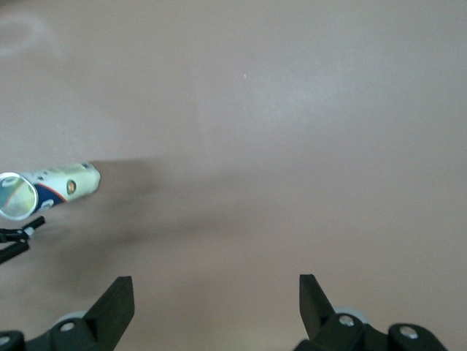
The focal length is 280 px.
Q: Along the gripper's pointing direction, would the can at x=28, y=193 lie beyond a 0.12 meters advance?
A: Yes.
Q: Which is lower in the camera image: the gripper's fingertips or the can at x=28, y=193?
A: The gripper's fingertips.
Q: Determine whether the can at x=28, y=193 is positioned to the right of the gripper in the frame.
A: No.
